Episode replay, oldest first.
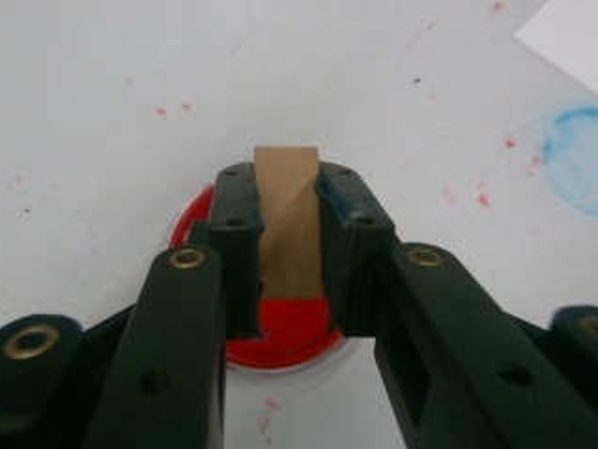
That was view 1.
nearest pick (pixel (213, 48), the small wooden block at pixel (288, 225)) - The small wooden block at pixel (288, 225).
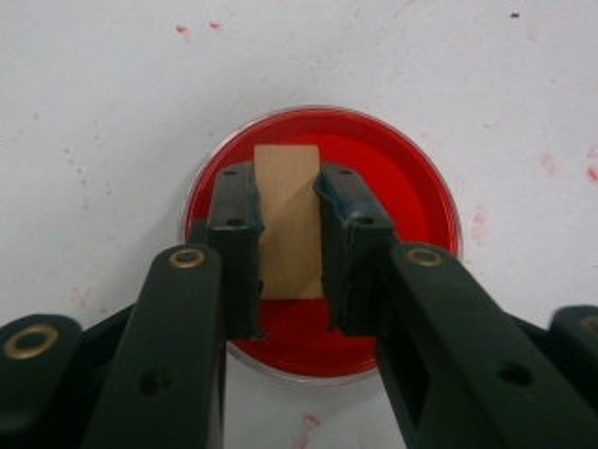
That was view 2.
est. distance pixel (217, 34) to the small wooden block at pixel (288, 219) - 7.9 centimeters.
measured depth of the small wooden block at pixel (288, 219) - 10.3 centimeters.
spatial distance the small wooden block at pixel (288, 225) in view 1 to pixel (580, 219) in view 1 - 13.7 centimeters.
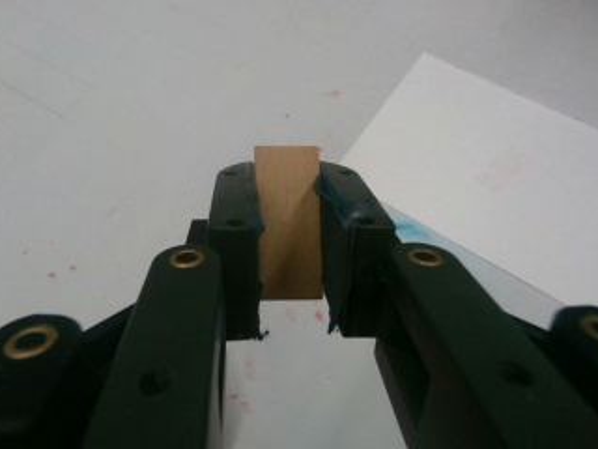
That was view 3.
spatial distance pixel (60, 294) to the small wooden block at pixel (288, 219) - 16.6 centimeters.
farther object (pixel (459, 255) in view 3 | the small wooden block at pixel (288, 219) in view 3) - Pixel (459, 255) in view 3.
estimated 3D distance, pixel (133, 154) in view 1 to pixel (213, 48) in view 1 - 6.5 centimeters.
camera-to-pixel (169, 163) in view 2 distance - 12.9 centimeters.
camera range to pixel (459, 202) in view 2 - 13.4 centimeters.
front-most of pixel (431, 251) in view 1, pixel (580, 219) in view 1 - Pixel (431, 251) in view 1.
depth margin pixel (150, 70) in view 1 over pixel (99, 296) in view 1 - 2.9 centimeters.
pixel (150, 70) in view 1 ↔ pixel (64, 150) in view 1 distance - 5.5 centimeters.
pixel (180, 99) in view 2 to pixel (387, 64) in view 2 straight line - 7.2 centimeters.
